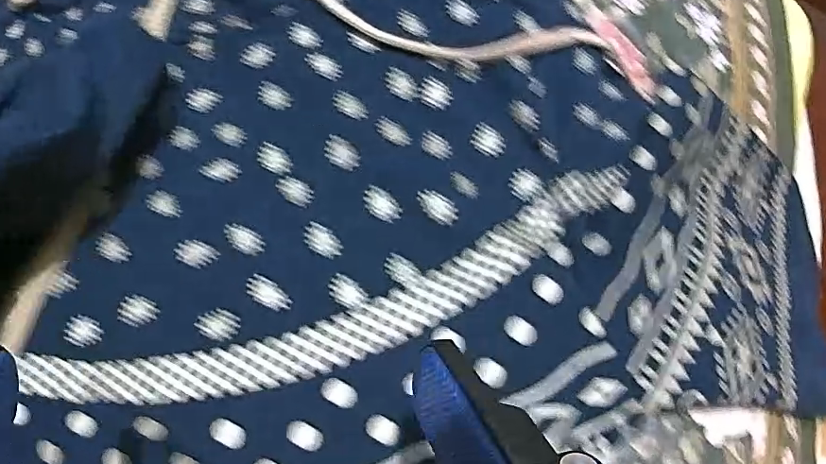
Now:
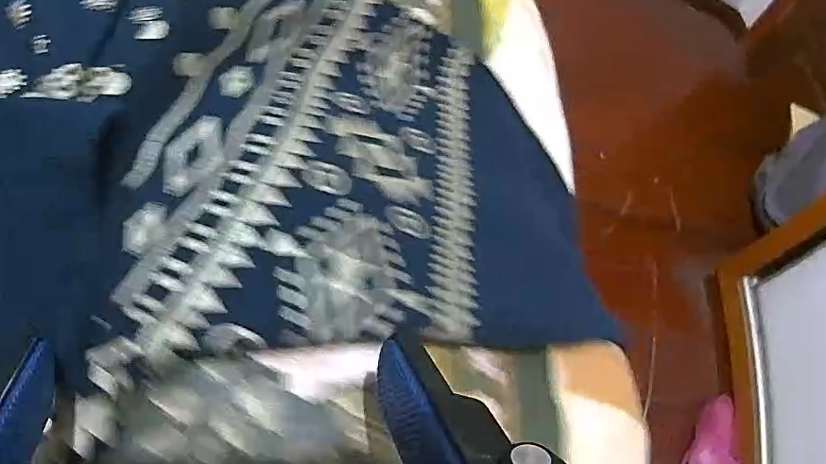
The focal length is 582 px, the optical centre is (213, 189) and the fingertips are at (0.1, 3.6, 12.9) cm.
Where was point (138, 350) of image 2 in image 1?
[641, 408]
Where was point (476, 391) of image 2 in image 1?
[786, 448]
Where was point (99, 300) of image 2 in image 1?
[620, 368]
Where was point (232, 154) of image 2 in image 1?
[682, 262]
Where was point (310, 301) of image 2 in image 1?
[730, 378]
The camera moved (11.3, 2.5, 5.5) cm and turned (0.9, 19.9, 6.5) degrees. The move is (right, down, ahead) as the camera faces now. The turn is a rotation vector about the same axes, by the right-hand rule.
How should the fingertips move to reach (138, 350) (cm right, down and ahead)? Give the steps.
In image 1: (641, 408)
Lens distortion: too large to triangulate
Depth by eye ≈ 13.5 cm
Right of the camera = (x − centre x) × depth / focal length = (138 − 213) × 13.5 / 582 = -1.7 cm
Down from the camera = (y − centre y) × depth / focal length = (350 − 189) × 13.5 / 582 = 3.7 cm
From the fingertips = (right, down, depth) − fingertips = (-1.7, 3.7, 13.5) − (0.1, 3.6, 12.9) = (-1.8, 0.1, 0.6) cm
Between the fingers? maybe
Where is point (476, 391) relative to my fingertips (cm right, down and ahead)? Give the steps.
In image 1: (786, 448)
Lens distortion: too large to triangulate
Depth by eye ≈ 14.6 cm
Right of the camera ≈ 7.5 cm
Down from the camera ≈ 5.7 cm
From the fingertips = (right, down, depth) − fingertips = (7.5, 5.7, 14.6) − (0.1, 3.6, 12.9) = (7.4, 2.1, 1.7) cm
Between the fingers? no
